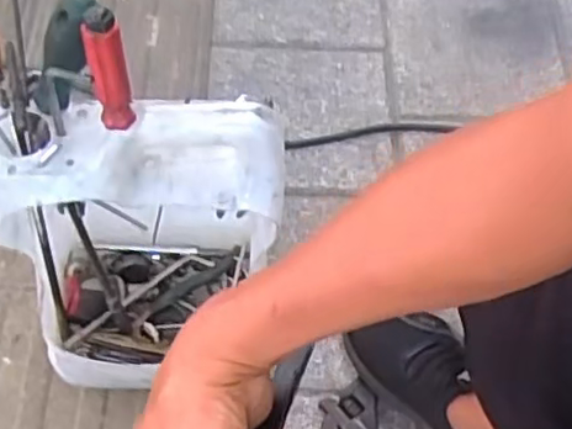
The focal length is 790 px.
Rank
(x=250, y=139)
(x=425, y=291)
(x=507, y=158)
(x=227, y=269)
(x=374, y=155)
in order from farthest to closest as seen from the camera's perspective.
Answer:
(x=374, y=155), (x=227, y=269), (x=250, y=139), (x=425, y=291), (x=507, y=158)

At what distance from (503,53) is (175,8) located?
1.528 ft

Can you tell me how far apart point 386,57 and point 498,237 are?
754 mm

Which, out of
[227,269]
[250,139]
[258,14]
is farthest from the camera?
[258,14]

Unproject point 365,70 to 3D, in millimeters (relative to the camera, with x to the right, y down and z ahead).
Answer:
(108, -196, 1077)

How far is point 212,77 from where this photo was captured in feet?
3.41

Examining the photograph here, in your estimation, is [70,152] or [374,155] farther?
[374,155]

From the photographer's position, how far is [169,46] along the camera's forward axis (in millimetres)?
1059

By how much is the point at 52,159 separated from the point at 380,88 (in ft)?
1.91

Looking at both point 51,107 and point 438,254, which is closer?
point 438,254

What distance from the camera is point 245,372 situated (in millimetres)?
439

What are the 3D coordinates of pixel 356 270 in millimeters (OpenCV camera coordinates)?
(36, 28, 396)

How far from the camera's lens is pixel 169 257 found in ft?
2.91

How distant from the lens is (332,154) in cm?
99.4

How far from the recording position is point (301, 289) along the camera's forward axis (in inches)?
16.14

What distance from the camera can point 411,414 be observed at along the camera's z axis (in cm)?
81.8

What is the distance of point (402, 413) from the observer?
32.30 inches

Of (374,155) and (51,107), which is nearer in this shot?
(51,107)

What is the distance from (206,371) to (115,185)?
207mm

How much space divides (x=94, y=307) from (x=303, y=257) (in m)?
0.44

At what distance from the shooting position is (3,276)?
0.89 m

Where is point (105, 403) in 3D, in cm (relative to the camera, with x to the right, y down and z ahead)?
(-18.4, 19.3, 80.1)

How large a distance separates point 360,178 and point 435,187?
608mm
